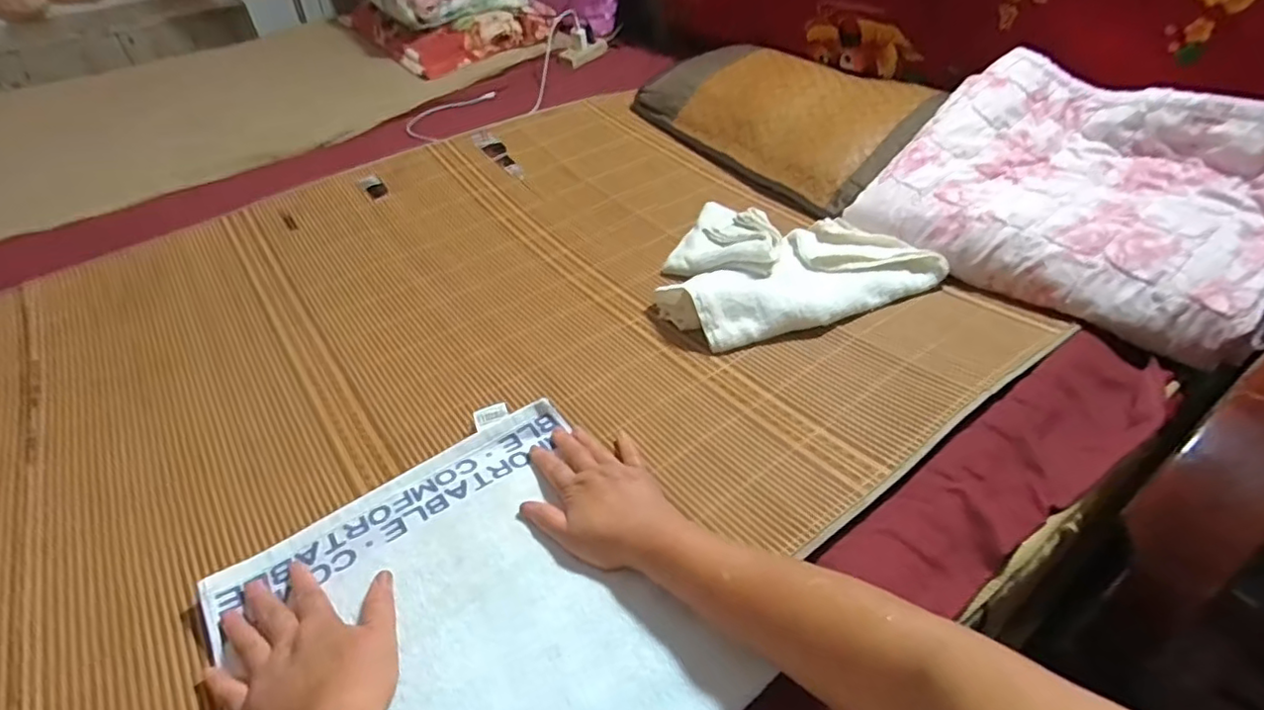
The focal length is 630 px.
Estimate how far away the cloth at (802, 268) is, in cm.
83.0
